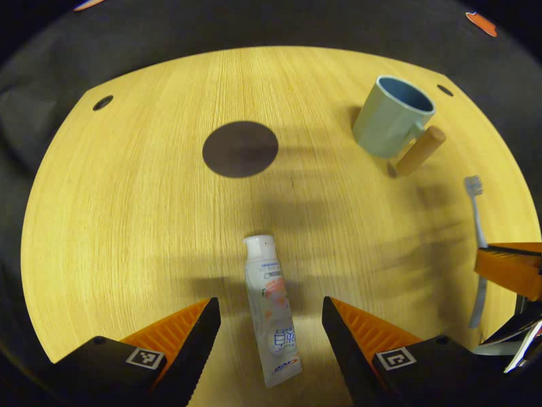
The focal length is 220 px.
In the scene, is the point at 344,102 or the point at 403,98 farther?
the point at 344,102

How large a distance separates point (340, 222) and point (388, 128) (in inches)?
4.73

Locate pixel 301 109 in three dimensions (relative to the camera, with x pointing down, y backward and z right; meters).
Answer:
(-0.137, -0.253, 0.039)

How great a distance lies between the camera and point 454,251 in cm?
18.4

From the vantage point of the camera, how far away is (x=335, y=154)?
225 mm

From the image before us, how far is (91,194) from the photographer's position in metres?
0.20

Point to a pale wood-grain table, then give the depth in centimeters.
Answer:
[143,236], 18.0 centimeters

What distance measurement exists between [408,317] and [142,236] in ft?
0.92

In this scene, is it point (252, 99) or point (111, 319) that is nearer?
point (111, 319)

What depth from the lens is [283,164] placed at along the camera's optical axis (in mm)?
217

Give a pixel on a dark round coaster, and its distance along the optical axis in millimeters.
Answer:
[240,149], 221 millimeters

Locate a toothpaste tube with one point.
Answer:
(272, 311)

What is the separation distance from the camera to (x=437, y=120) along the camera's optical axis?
0.911ft

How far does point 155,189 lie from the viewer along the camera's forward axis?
0.656ft

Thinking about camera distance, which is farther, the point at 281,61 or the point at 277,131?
the point at 281,61

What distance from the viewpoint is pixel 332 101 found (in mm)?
263

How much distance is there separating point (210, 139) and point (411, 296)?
0.28 m

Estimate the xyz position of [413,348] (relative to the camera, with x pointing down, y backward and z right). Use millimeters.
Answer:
(70, -57, 62)

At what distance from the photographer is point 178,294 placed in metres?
0.16

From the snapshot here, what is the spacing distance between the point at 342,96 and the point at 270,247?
0.26 metres
